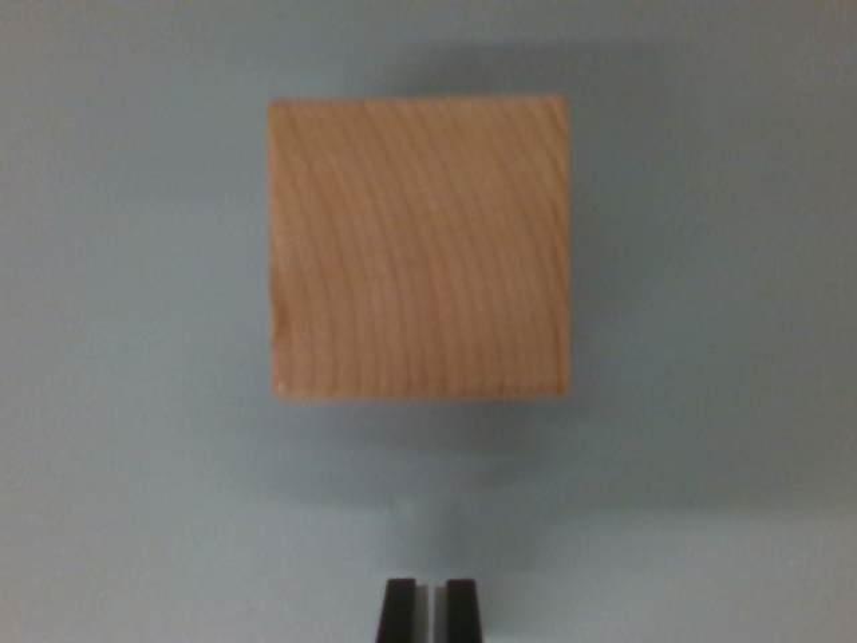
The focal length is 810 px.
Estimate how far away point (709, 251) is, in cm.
16.3
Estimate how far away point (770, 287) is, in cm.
16.4
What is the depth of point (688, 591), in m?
0.164
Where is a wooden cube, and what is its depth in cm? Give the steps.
Pixel: (419, 248)
Endpoints: (417, 99), (421, 396)
Size in pixels = sqrt((421 - 417)^2 + (396 - 99)^2) = 297 px
Real size ≈ 4.4 cm
Distance from the camera = focal length * real size / size in pixels = 810 * 4.4 / 297 = 12.0 cm
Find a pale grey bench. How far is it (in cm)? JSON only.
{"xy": [121, 402], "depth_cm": 16.3}
